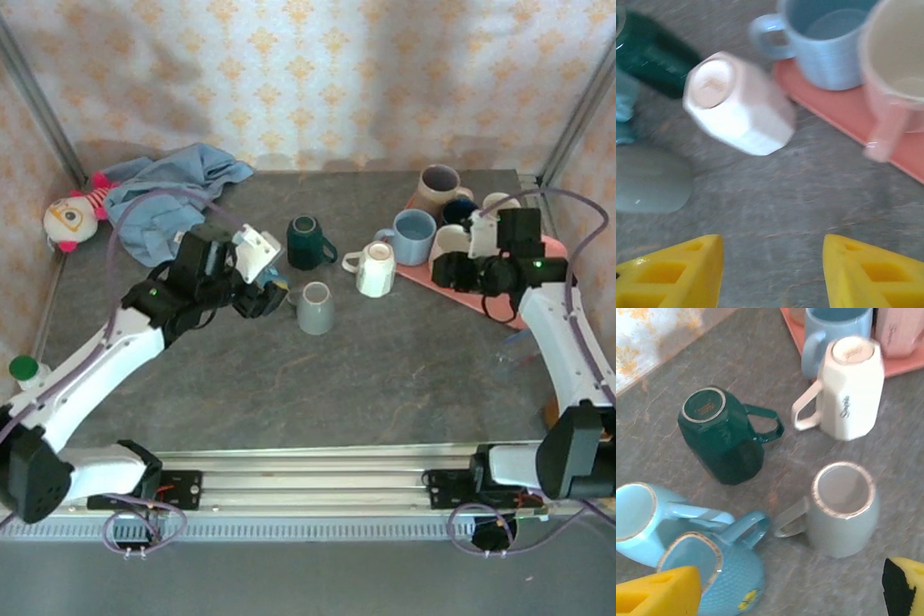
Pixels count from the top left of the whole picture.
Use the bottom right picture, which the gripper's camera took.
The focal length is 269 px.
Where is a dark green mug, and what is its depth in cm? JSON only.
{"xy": [719, 434], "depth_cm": 27.5}
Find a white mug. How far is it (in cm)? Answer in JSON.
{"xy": [852, 383], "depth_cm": 28.6}
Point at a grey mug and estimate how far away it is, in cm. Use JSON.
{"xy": [845, 506], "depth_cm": 22.2}
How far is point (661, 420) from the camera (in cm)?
42.7
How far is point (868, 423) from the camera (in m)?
0.350
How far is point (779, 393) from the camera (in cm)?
42.1
